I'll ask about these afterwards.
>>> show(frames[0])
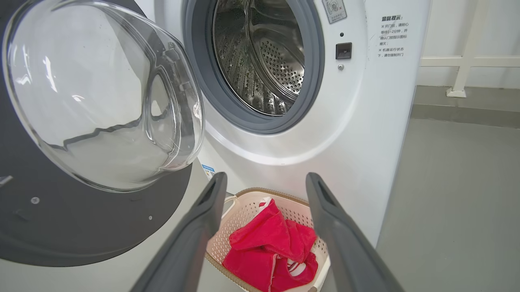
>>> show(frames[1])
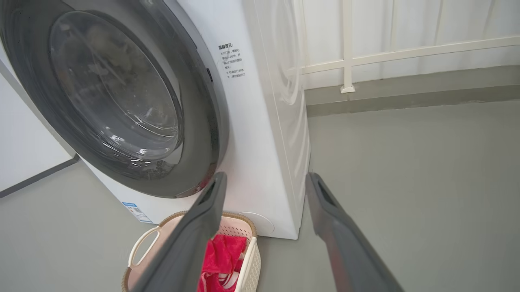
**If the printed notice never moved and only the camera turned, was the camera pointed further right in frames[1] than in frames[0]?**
yes

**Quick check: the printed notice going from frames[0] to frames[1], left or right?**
left

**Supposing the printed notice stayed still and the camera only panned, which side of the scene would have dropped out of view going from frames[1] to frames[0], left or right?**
right

